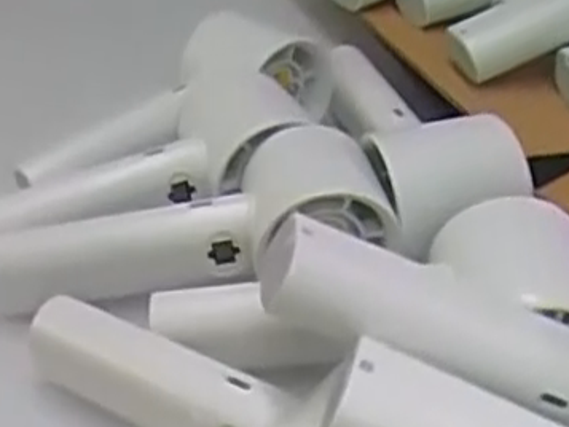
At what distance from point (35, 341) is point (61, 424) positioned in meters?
0.071

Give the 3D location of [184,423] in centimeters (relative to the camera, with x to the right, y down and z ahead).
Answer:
(-3.3, 6.8, 33.2)

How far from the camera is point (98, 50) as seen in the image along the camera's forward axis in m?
0.714

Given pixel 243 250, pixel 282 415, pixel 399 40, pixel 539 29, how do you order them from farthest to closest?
pixel 399 40, pixel 539 29, pixel 243 250, pixel 282 415

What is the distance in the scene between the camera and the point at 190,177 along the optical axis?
44.3 cm

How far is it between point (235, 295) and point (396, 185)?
95mm

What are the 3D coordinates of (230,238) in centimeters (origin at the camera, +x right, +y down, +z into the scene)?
(-2.2, 1.0, 40.3)

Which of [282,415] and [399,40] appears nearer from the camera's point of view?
[282,415]

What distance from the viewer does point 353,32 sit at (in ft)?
1.799

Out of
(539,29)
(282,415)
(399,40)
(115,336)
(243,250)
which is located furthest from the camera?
(399,40)

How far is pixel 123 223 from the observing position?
40.7 centimetres

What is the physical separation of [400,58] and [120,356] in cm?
25.3

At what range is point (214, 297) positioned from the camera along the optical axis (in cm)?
37.1

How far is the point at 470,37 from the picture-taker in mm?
481

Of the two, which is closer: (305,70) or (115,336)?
(115,336)

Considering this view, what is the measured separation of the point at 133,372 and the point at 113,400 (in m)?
0.017

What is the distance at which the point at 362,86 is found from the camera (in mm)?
537

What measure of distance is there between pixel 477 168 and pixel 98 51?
0.370m

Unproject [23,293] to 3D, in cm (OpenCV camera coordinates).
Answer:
(-10.6, 3.3, 41.0)

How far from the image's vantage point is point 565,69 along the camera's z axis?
466 millimetres

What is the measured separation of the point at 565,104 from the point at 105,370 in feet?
0.824

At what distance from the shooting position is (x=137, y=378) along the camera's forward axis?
0.342 m
